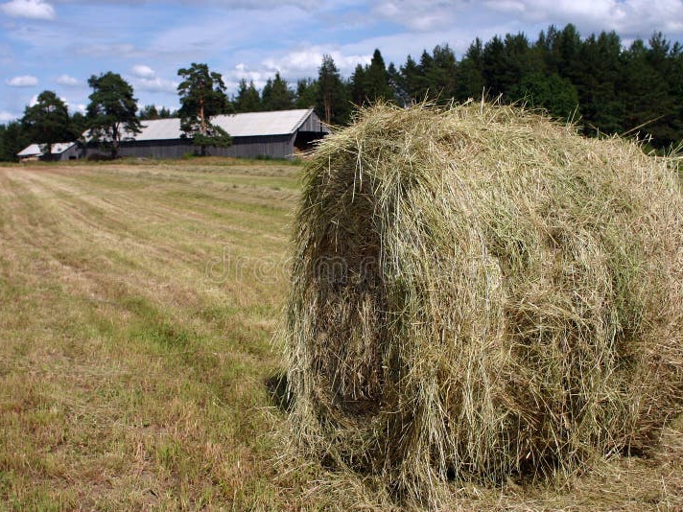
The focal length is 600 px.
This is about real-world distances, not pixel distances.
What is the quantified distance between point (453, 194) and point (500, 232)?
14.9 inches

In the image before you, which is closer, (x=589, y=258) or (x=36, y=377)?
(x=589, y=258)

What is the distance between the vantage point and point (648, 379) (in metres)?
4.04

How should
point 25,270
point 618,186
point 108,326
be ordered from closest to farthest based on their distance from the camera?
1. point 618,186
2. point 108,326
3. point 25,270

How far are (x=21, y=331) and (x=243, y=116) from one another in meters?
64.1

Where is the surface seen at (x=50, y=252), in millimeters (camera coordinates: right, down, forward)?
(-5797, -67, 12030)

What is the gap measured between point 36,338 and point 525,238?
215 inches

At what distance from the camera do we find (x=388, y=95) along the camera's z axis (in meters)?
51.7

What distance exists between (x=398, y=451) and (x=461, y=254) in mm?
1294

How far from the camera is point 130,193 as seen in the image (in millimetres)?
25742

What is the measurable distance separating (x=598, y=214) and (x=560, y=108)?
118 ft

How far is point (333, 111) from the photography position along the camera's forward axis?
71396 mm

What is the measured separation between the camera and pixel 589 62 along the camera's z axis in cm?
5033

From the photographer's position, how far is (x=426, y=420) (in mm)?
3476

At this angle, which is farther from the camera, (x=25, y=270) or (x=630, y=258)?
(x=25, y=270)

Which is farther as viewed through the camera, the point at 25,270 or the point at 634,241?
the point at 25,270

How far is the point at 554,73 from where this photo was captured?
52888 mm

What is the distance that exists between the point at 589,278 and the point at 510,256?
542 mm

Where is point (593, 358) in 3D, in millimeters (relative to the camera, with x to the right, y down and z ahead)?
(1598, 648, 3784)

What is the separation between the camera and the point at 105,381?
18.4ft

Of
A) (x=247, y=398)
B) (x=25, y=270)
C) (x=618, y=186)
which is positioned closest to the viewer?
(x=618, y=186)

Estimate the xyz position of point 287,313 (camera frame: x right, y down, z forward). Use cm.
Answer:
(-43, 46, 479)

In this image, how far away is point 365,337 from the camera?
4252 millimetres
